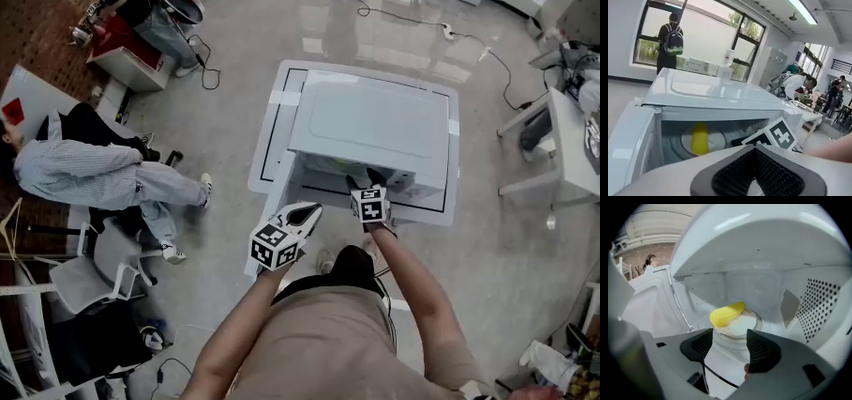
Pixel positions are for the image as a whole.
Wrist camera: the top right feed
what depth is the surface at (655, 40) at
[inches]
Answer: about 98.4 in
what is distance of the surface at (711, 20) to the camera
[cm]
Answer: about 282.0 cm
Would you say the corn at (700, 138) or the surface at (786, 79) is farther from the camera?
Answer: the surface at (786, 79)
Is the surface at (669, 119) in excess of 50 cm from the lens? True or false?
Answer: false
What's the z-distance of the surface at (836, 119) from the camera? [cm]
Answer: about 300.8 cm
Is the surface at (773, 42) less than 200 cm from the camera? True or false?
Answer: false
